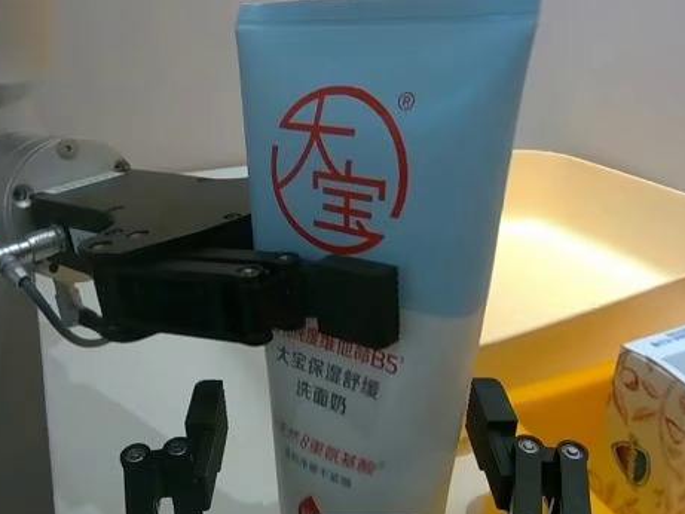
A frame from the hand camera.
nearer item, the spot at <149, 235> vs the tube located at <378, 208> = the tube located at <378, 208>
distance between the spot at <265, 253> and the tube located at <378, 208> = 3.1 cm
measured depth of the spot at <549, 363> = 32.2 cm
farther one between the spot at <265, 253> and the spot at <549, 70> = the spot at <549, 70>
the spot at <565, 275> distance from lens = 52.8 cm
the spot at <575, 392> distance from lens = 27.4 cm
